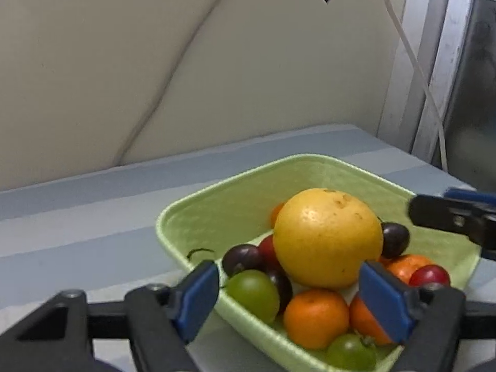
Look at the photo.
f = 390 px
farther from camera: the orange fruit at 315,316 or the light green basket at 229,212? The light green basket
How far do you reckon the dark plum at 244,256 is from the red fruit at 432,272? 11.5cm
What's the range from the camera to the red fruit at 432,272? 20.7cm
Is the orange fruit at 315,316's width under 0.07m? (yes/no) Yes
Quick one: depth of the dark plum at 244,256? 23.7cm
